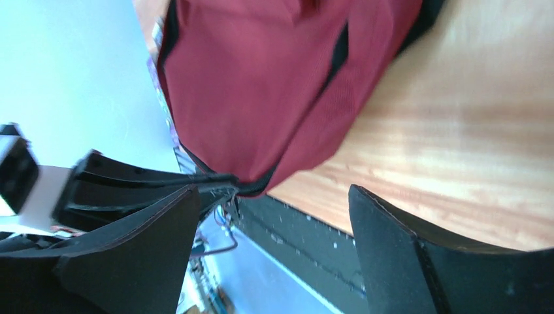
- nearest pick (pixel x=42, y=293, pixel x=102, y=40): Pixel x=42, y=293
- sensor-to-pixel x=532, y=107 distance: 12.8 centimetres
- sensor-to-pixel x=336, y=136 distance: 20.6 centimetres
